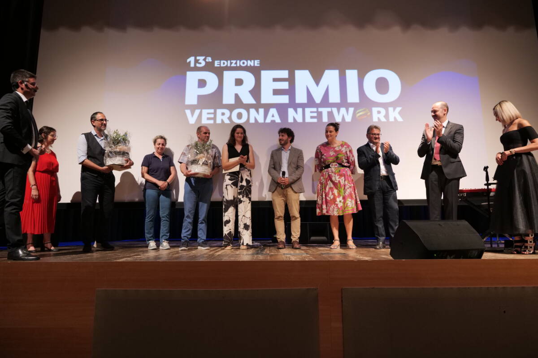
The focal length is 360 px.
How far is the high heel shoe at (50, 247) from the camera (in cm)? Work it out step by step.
Opposite edges: (41, 248), (58, 249)
True span parallel to the image plane ≈ 21.9 cm
Span in pixels = √((58 - 41)² + (249 - 248)²) = 17 px
Depth = focal length · true span / span in pixels = 360 · 21.9 / 17 = 463.8 cm
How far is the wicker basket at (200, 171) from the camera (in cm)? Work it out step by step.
Opposite edges: (188, 169), (211, 171)
True span parallel to the image plane ≈ 31.1 cm
Span in pixels = √((211 - 188)² + (171 - 169)²) = 23 px
Depth = focal length · true span / span in pixels = 360 · 31.1 / 23 = 486.8 cm
